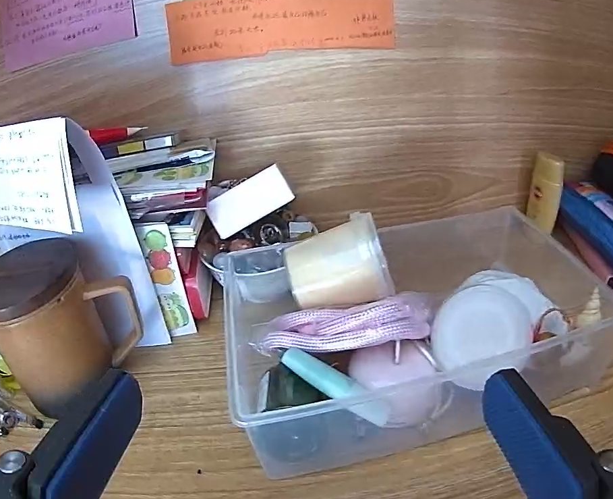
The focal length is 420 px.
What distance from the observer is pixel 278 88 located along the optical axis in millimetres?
368

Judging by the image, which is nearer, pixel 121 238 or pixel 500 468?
pixel 500 468

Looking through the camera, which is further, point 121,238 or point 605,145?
point 605,145

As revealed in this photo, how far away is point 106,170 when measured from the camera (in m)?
0.24

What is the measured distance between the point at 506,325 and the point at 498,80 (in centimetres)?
28.7

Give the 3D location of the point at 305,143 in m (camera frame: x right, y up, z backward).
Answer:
(-0.001, 0.104, -0.398)

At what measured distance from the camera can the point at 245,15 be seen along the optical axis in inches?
12.93

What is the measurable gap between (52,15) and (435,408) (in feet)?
1.47

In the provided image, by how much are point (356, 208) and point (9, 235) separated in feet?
1.10

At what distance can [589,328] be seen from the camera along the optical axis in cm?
20.8

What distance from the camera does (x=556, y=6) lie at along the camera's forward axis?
0.34 m

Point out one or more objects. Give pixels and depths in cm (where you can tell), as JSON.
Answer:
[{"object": "clear plastic bin", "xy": [576, 323]}, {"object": "cream jar", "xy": [337, 262], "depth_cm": 27.3}, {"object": "white lidded tub", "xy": [479, 326], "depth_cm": 22.8}, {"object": "brown lidded mug", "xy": [43, 319], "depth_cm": 22.5}]

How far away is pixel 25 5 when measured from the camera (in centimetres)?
28.1

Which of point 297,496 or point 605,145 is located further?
point 605,145

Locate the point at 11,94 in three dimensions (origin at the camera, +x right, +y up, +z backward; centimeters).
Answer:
(-30.1, 15.9, -32.2)

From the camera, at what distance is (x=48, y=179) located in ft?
0.68

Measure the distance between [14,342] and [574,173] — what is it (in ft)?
1.96

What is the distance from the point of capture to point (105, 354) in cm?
28.2
